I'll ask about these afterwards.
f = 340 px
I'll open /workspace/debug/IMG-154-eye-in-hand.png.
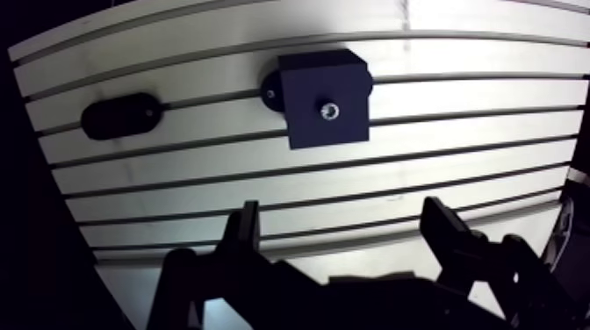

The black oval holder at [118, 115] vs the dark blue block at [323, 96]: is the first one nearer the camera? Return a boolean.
false
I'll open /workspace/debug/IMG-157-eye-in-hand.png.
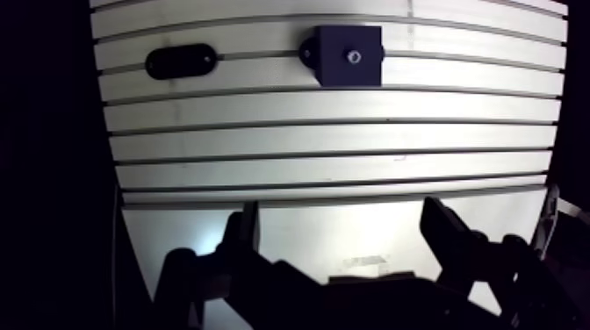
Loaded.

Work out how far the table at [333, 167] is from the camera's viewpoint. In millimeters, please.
511 mm
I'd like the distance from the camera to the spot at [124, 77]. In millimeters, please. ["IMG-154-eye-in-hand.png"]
334 mm
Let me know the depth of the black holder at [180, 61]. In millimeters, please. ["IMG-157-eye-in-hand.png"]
431 mm
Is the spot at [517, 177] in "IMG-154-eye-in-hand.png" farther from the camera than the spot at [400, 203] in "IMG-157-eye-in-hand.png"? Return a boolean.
false
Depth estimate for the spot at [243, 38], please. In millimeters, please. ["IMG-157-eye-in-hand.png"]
437 mm
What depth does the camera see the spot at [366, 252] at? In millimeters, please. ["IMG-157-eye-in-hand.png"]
563 mm
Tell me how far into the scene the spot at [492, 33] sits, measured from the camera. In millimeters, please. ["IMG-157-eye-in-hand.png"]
421 mm
